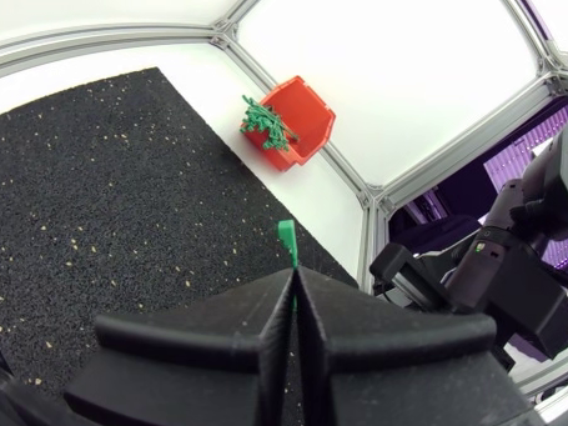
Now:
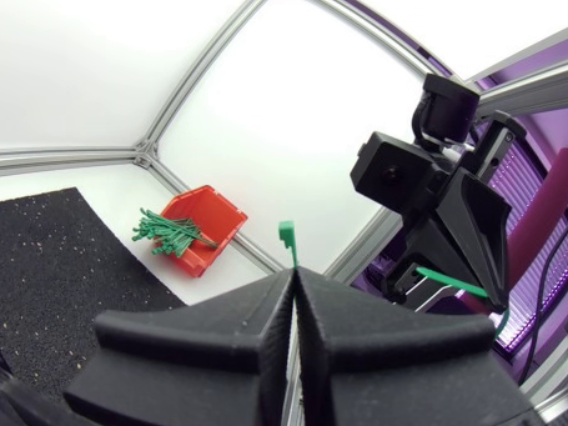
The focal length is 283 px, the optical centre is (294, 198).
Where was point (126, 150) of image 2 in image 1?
[204, 29]
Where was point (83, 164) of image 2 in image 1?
[160, 41]
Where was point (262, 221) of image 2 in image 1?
[348, 122]
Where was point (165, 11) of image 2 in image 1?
out of view
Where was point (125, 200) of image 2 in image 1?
[207, 83]
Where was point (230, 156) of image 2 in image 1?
[320, 50]
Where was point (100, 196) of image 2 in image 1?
[183, 78]
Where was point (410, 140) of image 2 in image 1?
[498, 82]
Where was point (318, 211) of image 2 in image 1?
[400, 123]
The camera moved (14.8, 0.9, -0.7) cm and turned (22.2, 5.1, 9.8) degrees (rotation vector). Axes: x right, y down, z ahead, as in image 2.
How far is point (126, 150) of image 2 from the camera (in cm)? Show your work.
In image 1: (204, 29)
Lens distortion: too large to triangulate
Estimated depth ≈ 73.8 cm
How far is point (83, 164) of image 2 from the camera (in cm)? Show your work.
In image 1: (160, 41)
Lens distortion: too large to triangulate
Estimated depth ≈ 56.4 cm
